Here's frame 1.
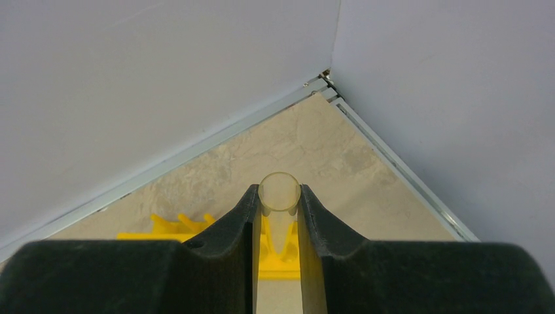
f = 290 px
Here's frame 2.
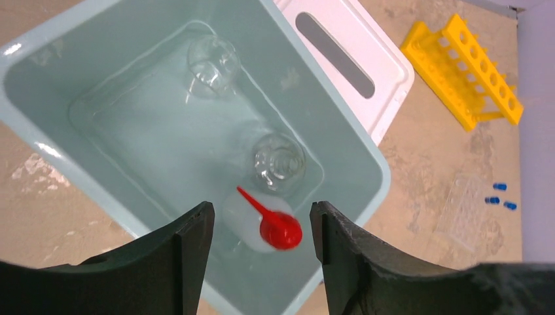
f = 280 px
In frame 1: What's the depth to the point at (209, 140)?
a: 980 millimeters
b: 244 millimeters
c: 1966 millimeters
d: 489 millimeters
d

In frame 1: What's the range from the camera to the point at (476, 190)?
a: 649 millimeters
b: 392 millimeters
b

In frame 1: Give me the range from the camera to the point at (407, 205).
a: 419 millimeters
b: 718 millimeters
a

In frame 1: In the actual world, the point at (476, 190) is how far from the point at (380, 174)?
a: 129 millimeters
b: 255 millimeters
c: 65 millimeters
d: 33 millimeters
a

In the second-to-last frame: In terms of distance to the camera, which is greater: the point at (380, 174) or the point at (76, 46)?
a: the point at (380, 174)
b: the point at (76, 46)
a

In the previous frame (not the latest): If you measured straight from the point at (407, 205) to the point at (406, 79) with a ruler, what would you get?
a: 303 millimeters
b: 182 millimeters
b

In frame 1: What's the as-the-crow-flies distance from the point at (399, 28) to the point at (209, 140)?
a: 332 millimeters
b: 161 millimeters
a

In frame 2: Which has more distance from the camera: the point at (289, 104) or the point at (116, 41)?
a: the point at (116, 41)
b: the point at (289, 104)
b

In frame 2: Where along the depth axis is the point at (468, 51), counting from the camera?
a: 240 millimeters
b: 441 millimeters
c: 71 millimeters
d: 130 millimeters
b

